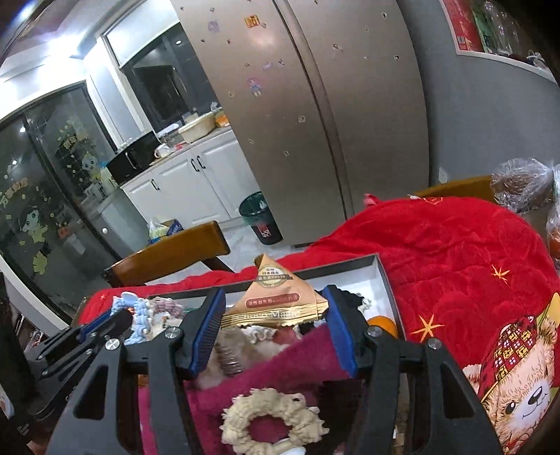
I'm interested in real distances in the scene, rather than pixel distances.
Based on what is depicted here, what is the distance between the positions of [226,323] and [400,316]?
5.17 inches

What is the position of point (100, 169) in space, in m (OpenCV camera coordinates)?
(-1.645, -0.607, 1.480)

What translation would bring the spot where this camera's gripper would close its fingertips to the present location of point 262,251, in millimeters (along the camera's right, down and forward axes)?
(-81, 84, 1342)

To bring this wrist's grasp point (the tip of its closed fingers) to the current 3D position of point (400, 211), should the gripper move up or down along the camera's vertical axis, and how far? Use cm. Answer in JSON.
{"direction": "up", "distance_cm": 6.2}

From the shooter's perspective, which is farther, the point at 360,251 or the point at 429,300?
the point at 360,251

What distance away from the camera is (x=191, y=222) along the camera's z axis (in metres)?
1.837

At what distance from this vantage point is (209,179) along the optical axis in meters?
1.522

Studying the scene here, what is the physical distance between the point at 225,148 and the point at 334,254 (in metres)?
1.311

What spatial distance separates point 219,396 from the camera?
0.383 feet

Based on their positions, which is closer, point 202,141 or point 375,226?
point 375,226

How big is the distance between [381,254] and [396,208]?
0.197 feet

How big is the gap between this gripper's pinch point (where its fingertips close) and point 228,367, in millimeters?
74

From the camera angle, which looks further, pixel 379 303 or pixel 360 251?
pixel 360 251

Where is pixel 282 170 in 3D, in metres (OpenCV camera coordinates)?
(0.039, -0.302, 0.997)

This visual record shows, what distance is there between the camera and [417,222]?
8.23 inches

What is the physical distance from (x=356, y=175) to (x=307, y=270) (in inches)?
35.01

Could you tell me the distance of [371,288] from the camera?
0.626 ft

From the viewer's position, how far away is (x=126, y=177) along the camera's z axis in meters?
1.540

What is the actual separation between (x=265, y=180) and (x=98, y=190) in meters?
1.909

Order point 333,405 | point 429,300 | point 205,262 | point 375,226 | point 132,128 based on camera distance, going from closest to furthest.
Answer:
1. point 333,405
2. point 429,300
3. point 375,226
4. point 205,262
5. point 132,128

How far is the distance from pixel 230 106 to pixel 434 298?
948mm

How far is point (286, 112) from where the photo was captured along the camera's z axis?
80.1cm

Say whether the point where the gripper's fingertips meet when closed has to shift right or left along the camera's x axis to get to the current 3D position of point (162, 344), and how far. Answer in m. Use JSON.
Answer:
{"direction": "left", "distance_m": 0.043}

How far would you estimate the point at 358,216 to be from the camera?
254 millimetres

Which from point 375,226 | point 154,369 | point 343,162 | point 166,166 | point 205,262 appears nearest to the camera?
point 154,369

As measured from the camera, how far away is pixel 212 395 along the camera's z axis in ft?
0.388

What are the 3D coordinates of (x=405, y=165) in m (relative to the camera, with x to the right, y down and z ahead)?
(0.645, -0.333, 0.878)
